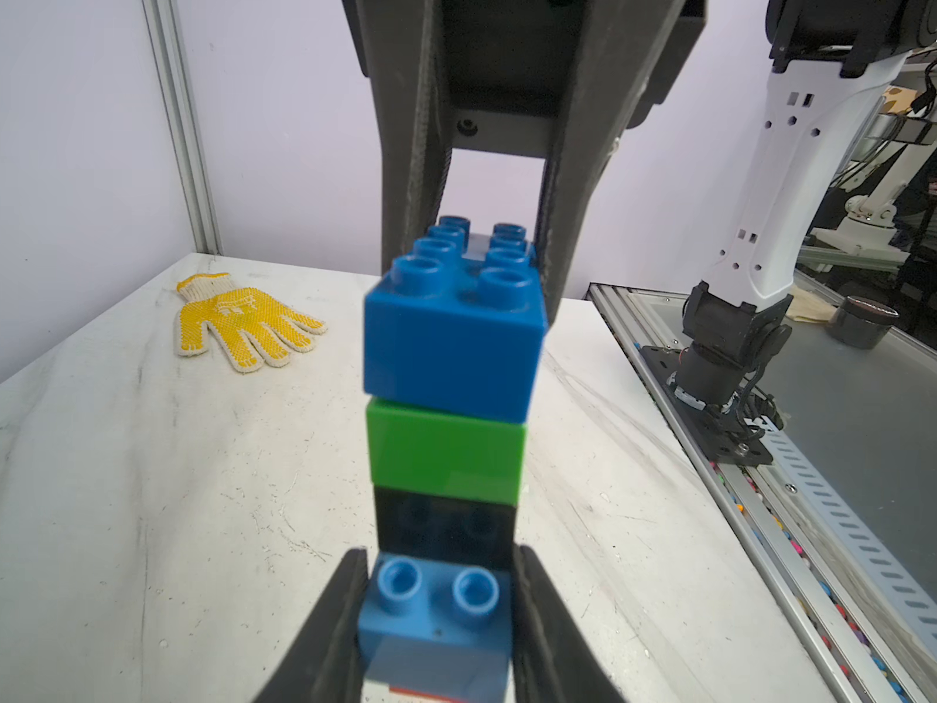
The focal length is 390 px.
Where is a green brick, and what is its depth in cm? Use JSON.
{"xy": [444, 455], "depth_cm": 7.7}
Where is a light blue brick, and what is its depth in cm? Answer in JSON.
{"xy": [436, 611], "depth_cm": 7.7}
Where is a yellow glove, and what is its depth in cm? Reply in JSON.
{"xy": [245, 316], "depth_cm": 53.4}
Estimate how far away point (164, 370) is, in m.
0.437
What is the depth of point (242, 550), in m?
0.292
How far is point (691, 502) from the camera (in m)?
0.380
